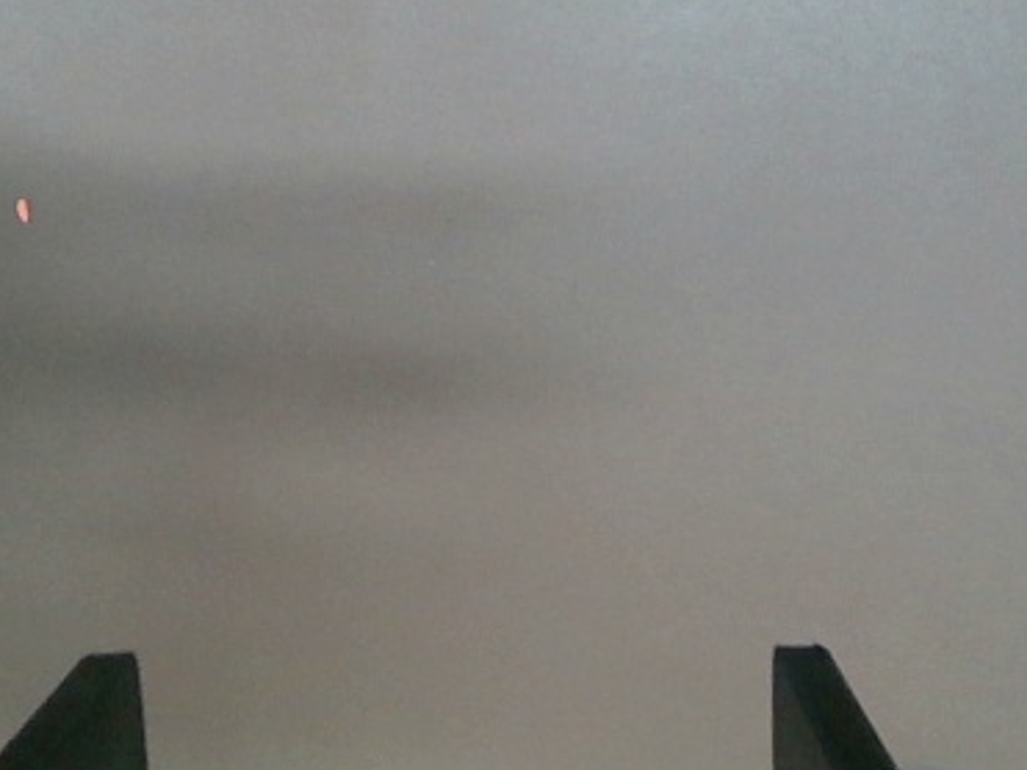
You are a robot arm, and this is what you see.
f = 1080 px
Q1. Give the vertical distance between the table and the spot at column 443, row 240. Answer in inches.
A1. 0.0 in

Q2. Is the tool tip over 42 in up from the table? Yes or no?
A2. No

